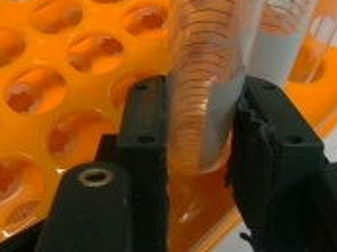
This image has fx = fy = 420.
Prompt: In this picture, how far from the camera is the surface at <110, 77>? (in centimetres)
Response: Approximately 12.7 centimetres

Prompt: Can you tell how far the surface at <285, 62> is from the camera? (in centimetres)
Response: Approximately 8.9 centimetres

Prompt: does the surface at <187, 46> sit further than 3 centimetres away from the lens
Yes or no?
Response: Yes

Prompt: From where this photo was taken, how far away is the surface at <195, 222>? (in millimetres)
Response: Approximately 93 millimetres

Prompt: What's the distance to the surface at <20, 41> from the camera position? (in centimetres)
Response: Approximately 13.5 centimetres

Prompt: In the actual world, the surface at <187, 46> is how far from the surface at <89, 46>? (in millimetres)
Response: Approximately 81 millimetres

